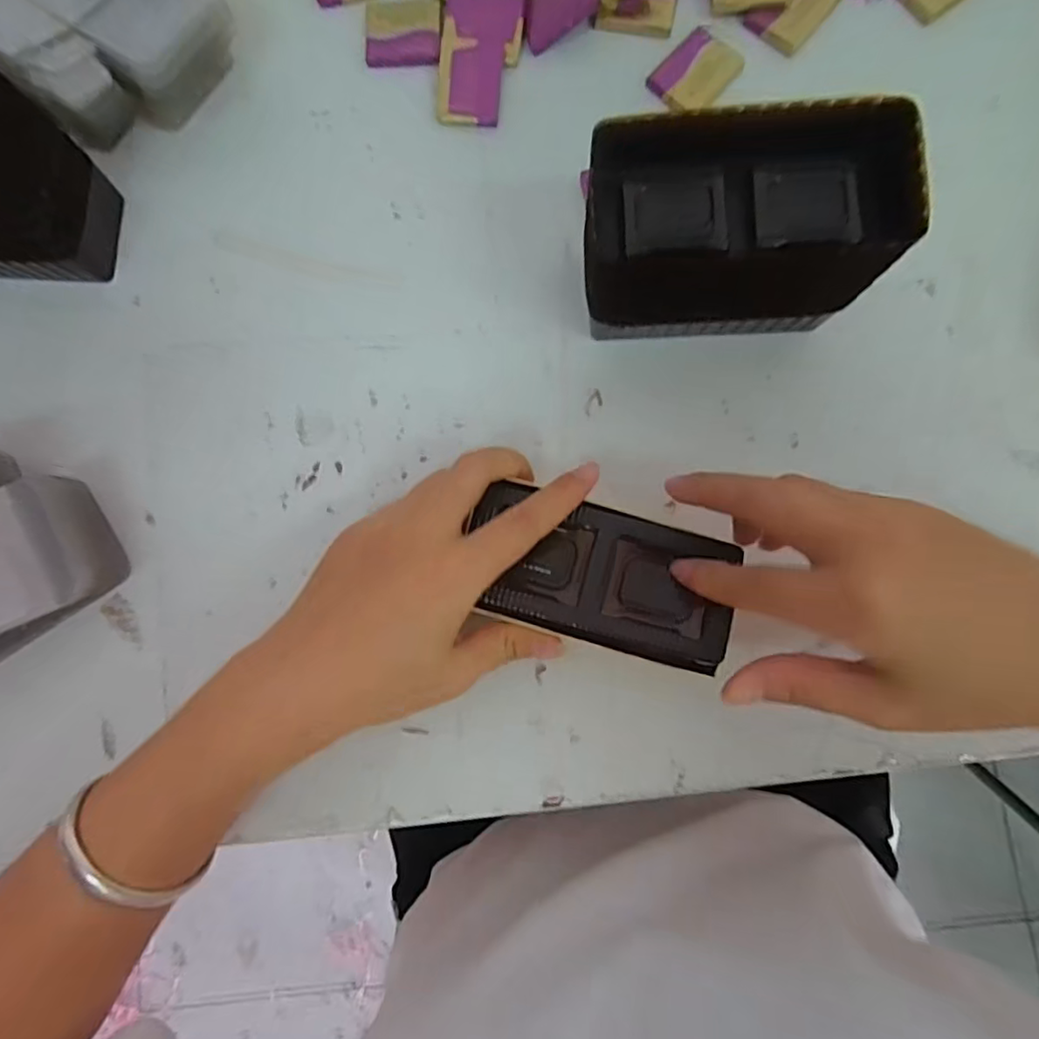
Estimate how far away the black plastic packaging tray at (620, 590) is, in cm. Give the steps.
Edge pixels: (462, 532), (731, 610)
Physical size ≈ 11.4 cm
Size in the image = √((731 - 462)² + (610 - 532)²) = 280 px
Focal length ≈ 610 px
Distance from the camera = focal length × physical size / size in the image = 610 × 11.4 / 280 = 24.8 cm
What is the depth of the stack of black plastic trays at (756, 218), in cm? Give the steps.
Edge pixels: (583, 233), (929, 207)
Physical size ≈ 14.6 cm
Size in the image = √((929 - 583)² + (233 - 207)²) = 347 px
Distance from the camera = focal length × physical size / size in the image = 610 × 14.6 / 347 = 25.7 cm
